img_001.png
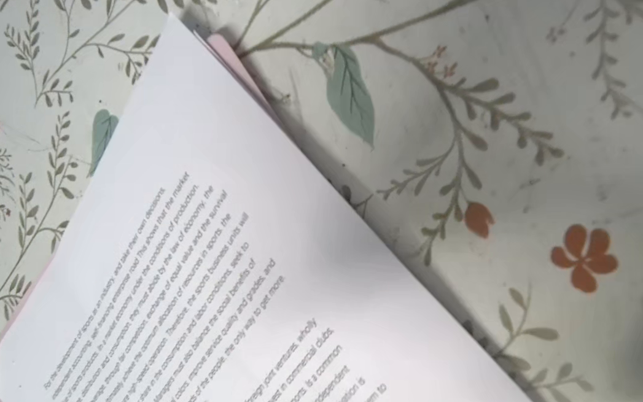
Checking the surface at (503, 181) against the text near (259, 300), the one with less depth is the surface at (503, 181).
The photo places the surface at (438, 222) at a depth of 0.128 meters.
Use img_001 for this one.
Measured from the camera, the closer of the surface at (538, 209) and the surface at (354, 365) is the surface at (538, 209).
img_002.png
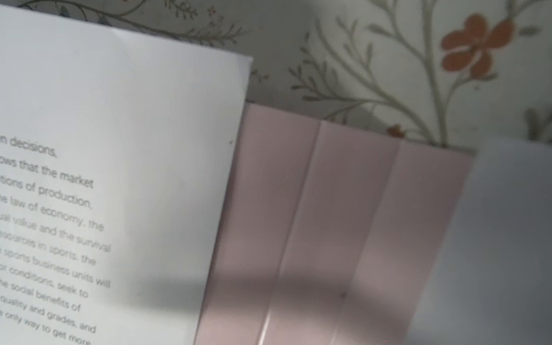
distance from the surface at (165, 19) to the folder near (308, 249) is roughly 0.103 meters
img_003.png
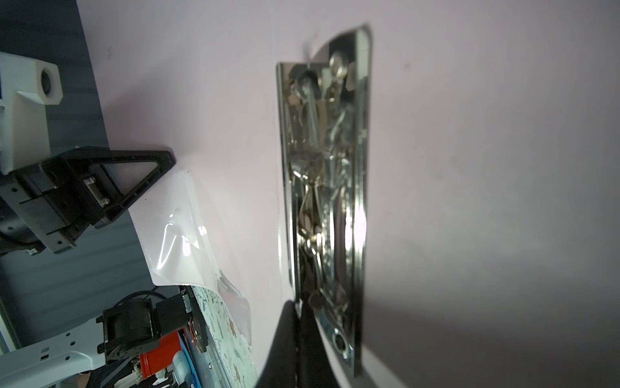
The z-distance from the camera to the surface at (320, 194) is 0.085 meters.
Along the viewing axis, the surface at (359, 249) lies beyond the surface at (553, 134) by 0.043 meters.
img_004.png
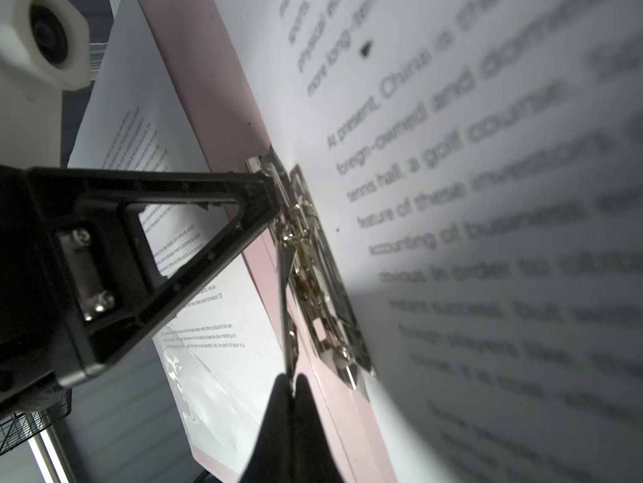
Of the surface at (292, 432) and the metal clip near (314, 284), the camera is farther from the metal clip near (314, 284).
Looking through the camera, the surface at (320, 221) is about 0.083 meters away.
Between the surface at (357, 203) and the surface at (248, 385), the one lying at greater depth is the surface at (248, 385).
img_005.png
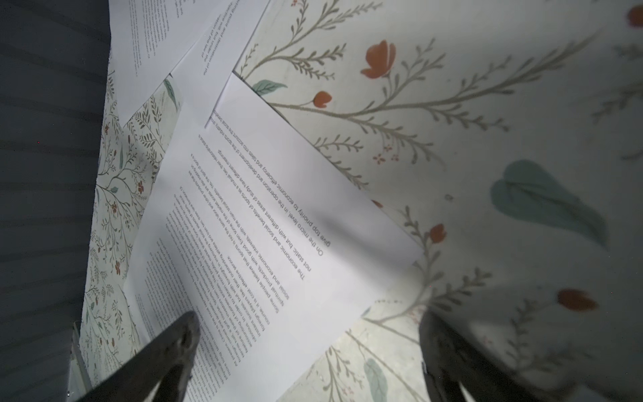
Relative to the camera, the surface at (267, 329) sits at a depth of 0.148 meters.
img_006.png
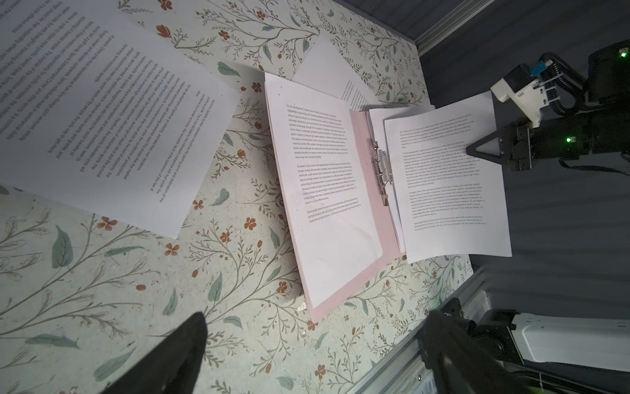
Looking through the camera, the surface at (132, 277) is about 0.224 meters away.
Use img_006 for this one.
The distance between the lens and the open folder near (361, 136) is 0.476 meters.
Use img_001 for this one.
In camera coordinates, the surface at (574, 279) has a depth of 0.105 meters.
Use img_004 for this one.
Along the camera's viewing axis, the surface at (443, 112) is 0.045 meters out.
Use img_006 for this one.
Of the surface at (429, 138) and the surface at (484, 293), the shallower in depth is the surface at (429, 138).
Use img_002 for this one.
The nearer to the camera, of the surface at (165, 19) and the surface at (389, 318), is the surface at (389, 318).
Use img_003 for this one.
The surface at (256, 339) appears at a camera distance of 0.162 meters.
